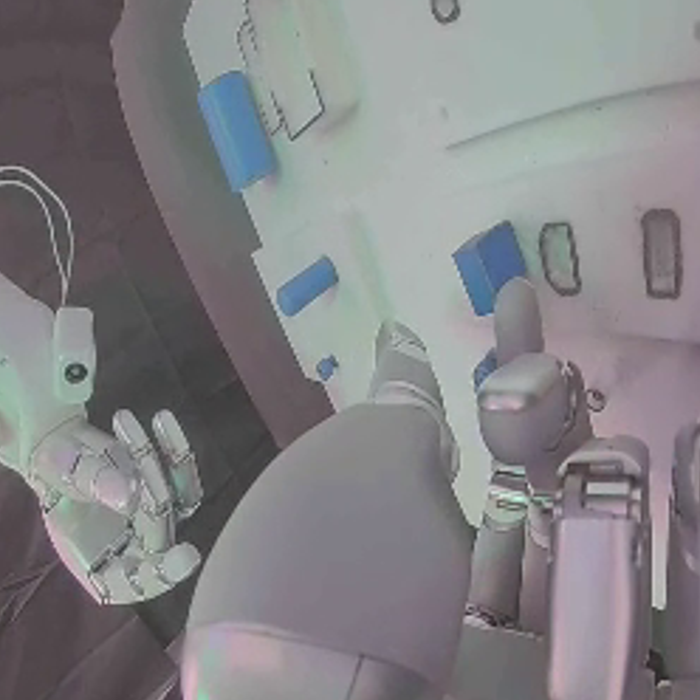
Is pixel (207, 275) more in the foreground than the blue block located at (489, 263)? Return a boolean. false
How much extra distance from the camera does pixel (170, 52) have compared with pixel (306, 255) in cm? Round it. Subtracting the depth of pixel (306, 255) from that of pixel (170, 52) gives 8 cm.
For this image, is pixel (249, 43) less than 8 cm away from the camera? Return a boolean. false
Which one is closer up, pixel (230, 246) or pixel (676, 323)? Of pixel (230, 246) and pixel (676, 323), the shallower in depth is pixel (676, 323).
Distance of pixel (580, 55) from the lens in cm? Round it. From the lens, pixel (580, 55) is about 8 cm away.
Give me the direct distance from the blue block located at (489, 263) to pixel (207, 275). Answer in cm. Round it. The real-world distance between the blue block located at (489, 263) and pixel (207, 275) is approximately 49 cm.
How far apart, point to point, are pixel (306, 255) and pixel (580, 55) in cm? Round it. Pixel (306, 255) and pixel (580, 55) sit about 19 cm from each other.
